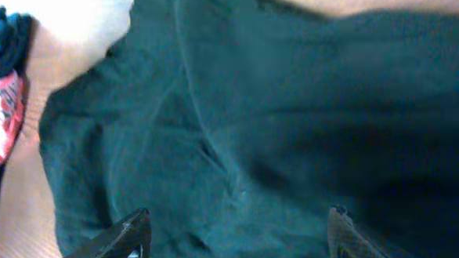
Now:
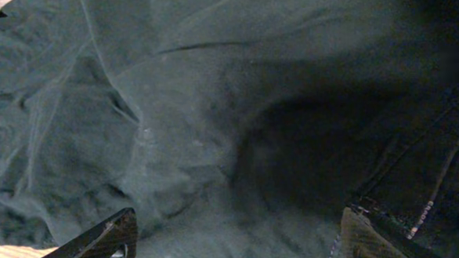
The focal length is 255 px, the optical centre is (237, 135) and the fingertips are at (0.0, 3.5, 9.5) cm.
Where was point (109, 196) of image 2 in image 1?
[190, 247]
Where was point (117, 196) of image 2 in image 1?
[199, 248]
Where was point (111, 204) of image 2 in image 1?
[192, 255]
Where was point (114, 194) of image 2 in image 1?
[196, 246]
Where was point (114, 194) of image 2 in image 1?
[196, 245]
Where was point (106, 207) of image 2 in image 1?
out of view
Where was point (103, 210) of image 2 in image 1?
out of view
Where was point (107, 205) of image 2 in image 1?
[188, 256]
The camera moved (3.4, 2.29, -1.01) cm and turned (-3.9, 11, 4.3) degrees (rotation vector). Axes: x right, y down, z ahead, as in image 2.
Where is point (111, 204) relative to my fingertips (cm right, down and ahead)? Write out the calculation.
Match in image 1: (192, 255)
Lens distortion: small
Without the rotation = (192, 255) rotated by (3.9, -11, -4.3) degrees = (150, 245)
Shift in y = 245 − 204 = 41 px
Pixels from centre = 245 − 135 = 110 px
Depth = (focal length × move down − pixels from centre × move ahead) ÷ shift = (255 × 2.29 − 110 × (-1.01)) ÷ 41 = (583.95 − (-111.1)) ÷ 41 = 695.05 ÷ 41 = 17.0 cm
Right of the camera = (x − centre x) × depth ÷ focal length = (111 − 237) × 17.0 ÷ 255 = -8.4 cm
Down from the camera = (y − centre y) × depth ÷ focal length = (204 − 135) × 17.0 ÷ 255 = 4.6 cm
Offset = (right, down, depth) − fingertips = (-8.4, 4.6, 17.0) − (0.0, 3.5, 9.5) = (-8.4, 1.1, 7.5) cm
Between the fingers? no
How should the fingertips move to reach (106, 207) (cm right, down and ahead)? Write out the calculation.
Match in image 1: out of view, so can't triangulate
Depth ≈ 17.9 cm
Right of the camera = (x − centre x) × depth ÷ focal length = (106 − 237) × 17.9 ÷ 255 = -9.2 cm
Down from the camera = (y − centre y) × depth ÷ focal length = (207 − 135) × 17.9 ÷ 255 = 5.1 cm
Offset = (right, down, depth) − fingertips = (-9.2, 5.1, 17.9) − (0.0, 3.5, 9.5) = (-9.2, 1.6, 8.4) cm
Between the fingers? no
